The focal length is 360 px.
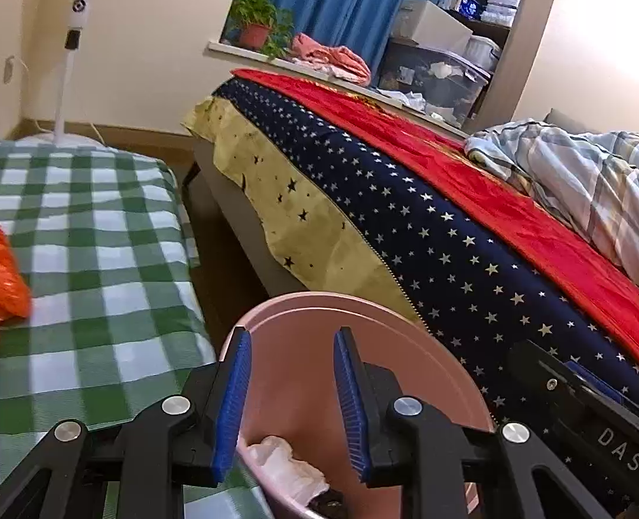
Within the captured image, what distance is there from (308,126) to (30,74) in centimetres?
121.6

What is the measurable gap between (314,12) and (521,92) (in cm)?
164.9

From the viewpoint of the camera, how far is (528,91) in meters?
2.239

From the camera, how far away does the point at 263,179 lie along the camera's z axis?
0.682 m

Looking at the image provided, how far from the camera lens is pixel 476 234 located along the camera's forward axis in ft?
1.155

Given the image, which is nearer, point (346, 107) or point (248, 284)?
point (346, 107)

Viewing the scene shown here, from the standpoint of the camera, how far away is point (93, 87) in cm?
109.5

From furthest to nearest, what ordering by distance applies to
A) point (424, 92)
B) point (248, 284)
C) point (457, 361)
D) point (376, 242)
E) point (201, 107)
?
point (424, 92) > point (201, 107) > point (248, 284) > point (376, 242) > point (457, 361)

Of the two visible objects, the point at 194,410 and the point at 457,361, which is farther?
the point at 457,361

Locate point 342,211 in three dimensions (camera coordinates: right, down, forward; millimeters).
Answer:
(32, -64, 486)

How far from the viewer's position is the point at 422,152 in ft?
1.690

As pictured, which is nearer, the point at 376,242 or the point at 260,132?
the point at 376,242

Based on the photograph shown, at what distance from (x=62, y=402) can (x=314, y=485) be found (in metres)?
0.326

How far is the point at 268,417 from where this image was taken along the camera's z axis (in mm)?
424

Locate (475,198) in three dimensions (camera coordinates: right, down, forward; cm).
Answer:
(18.6, -7.0, 39.9)

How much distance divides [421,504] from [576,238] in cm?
66.4

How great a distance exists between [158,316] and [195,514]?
14.3cm

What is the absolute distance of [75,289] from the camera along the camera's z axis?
229mm

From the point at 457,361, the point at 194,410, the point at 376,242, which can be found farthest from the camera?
the point at 376,242

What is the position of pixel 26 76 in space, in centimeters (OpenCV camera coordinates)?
(-110.1, -69.3, 91.3)

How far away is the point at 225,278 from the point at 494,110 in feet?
7.470

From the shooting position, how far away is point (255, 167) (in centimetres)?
72.0

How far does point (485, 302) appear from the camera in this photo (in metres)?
0.326
